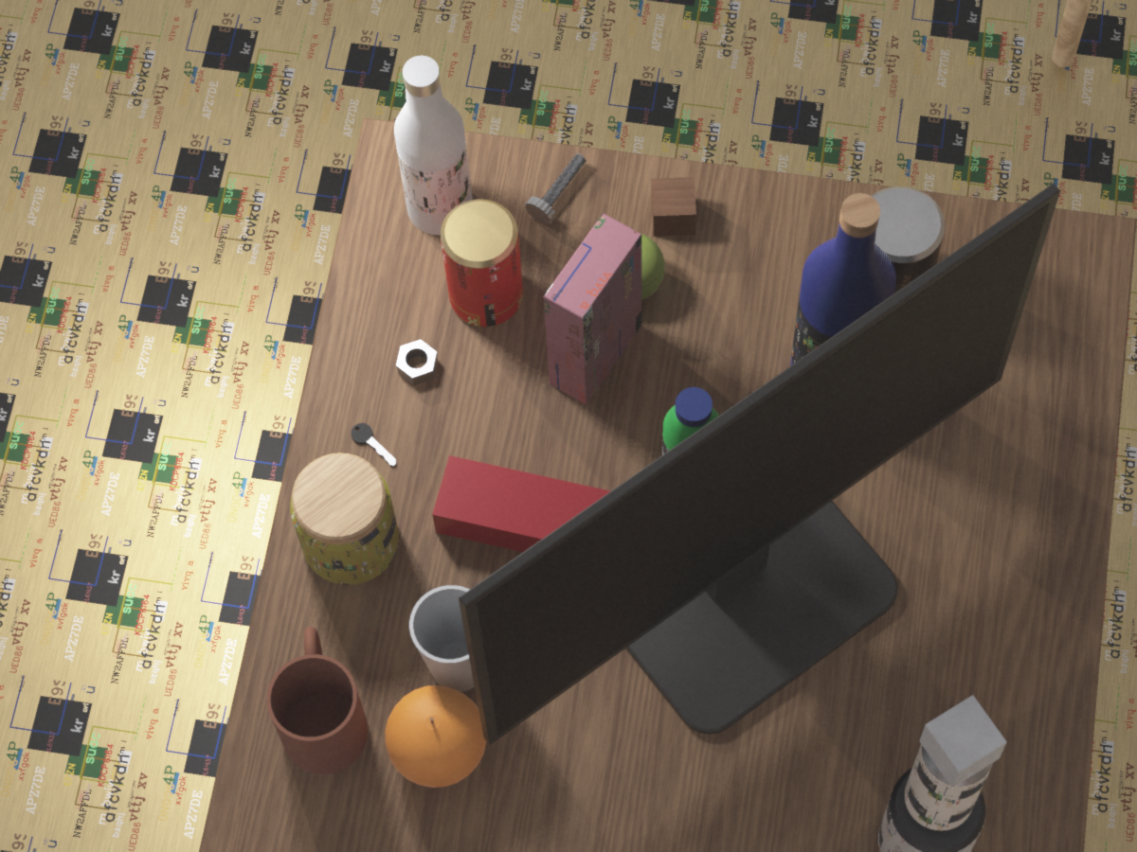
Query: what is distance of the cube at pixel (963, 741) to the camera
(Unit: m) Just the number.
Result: 1.81
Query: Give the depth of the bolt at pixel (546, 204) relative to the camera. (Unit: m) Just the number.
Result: 2.29
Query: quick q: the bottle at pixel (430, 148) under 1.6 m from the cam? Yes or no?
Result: no
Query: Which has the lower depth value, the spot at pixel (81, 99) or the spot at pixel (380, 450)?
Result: spot at pixel (380, 450)
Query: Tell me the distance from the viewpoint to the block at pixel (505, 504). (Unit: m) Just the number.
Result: 2.16
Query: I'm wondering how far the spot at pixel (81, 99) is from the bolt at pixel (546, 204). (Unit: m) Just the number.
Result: 1.11
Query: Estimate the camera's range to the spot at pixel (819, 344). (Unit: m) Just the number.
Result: 2.11
